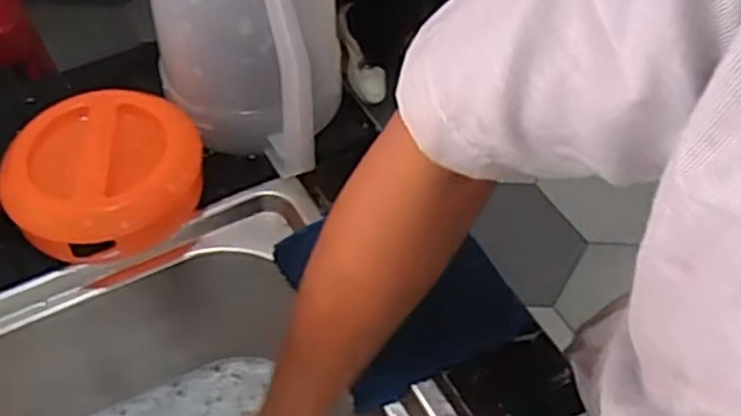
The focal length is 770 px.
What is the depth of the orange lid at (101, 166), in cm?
60.4
